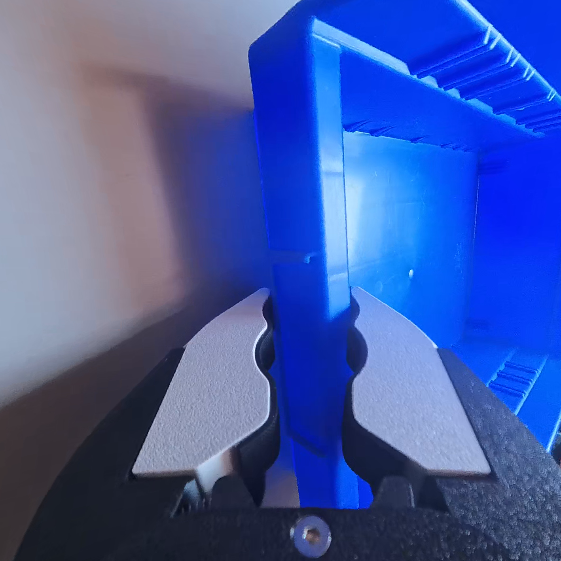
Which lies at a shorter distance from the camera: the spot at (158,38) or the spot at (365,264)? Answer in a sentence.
Of the spot at (158,38) and the spot at (365,264), the camera is closer to the spot at (158,38).
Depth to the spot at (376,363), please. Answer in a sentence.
In this image, the depth of the spot at (376,363) is roughly 3.3 inches.
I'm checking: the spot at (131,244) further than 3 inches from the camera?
Yes.
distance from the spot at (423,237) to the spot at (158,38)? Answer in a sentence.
The 3D distance between the spot at (423,237) and the spot at (158,38) comes to 8.0 inches.
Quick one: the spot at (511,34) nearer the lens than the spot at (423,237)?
Yes.
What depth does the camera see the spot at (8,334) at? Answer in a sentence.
The spot at (8,334) has a depth from the camera of 3.8 inches.
